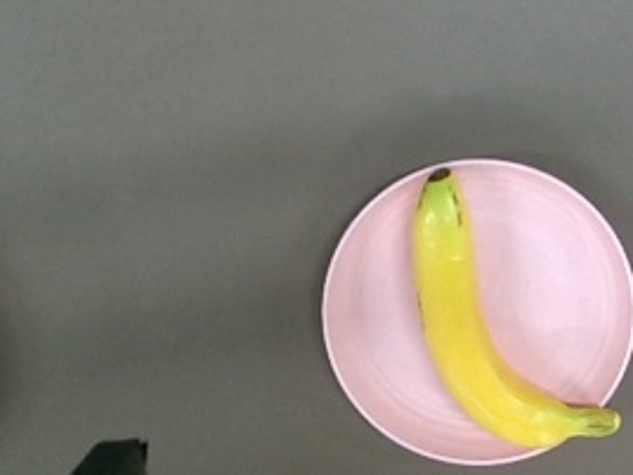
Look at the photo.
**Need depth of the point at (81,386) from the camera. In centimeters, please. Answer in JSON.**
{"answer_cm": 65.3}

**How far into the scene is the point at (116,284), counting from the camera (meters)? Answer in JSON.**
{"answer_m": 0.634}

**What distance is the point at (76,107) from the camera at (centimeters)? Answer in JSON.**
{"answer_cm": 61.2}

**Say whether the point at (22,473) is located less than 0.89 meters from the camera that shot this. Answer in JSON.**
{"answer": true}

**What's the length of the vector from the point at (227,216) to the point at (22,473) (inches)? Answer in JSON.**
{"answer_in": 8.9}

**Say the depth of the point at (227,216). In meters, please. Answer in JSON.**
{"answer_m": 0.611}

